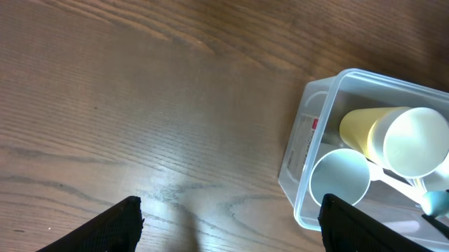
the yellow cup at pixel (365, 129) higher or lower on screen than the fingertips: Higher
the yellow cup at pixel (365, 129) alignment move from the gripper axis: Right by 167 millimeters and down by 51 millimeters
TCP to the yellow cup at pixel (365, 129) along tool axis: 171 millimeters
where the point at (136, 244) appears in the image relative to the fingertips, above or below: Below
